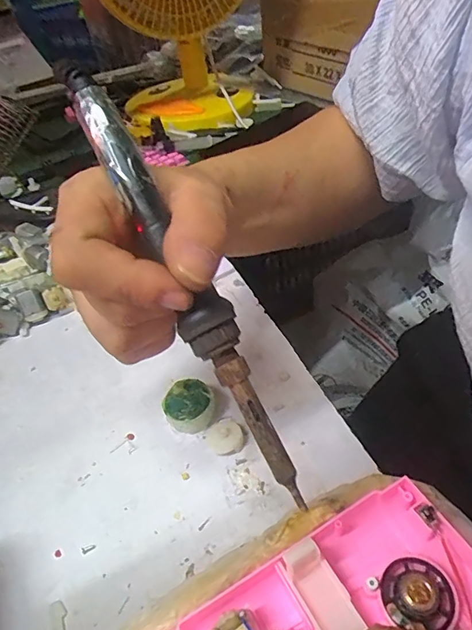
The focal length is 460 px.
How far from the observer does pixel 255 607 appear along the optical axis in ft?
0.651

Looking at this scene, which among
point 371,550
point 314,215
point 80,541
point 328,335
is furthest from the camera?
point 328,335

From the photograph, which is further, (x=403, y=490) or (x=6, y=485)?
(x=6, y=485)

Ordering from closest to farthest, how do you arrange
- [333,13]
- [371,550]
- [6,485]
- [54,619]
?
[371,550] < [54,619] < [6,485] < [333,13]

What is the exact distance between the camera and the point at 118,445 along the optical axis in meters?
0.298

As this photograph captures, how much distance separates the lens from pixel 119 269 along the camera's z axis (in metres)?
0.157

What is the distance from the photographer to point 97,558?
249 millimetres

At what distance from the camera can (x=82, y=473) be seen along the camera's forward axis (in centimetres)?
28.6

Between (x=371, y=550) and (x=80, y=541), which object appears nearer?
(x=371, y=550)

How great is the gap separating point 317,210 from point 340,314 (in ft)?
1.741

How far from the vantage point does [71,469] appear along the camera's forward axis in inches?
11.37

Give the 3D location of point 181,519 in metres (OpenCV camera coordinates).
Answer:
(-0.031, 0.116, 0.259)

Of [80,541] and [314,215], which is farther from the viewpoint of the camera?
[314,215]

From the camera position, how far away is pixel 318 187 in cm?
31.8

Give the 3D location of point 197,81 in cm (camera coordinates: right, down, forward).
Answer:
(-5.8, -35.4, 69.5)

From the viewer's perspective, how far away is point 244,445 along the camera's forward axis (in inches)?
11.27

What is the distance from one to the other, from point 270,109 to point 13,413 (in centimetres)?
54.5

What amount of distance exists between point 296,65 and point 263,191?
48.7 centimetres

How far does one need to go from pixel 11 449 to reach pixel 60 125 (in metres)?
0.613

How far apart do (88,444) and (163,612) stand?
130 mm

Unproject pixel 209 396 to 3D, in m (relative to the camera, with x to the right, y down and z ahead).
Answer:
(-0.017, 0.054, 0.299)

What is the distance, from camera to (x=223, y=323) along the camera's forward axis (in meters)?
0.168

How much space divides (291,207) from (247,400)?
17.3cm
